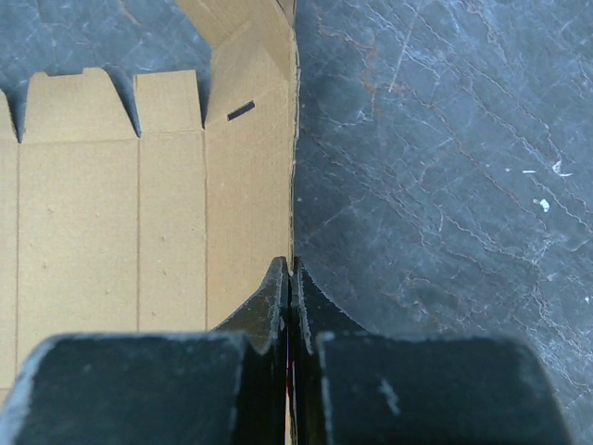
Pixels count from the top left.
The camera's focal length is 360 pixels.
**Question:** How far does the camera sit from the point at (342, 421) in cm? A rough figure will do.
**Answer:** About 3 centimetres.

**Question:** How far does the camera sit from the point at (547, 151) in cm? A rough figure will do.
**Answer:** About 23 centimetres.

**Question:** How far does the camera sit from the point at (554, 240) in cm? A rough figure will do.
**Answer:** About 23 centimetres.

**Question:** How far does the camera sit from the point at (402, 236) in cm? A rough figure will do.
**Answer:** About 23 centimetres.

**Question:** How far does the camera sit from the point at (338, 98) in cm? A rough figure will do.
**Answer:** About 24 centimetres.

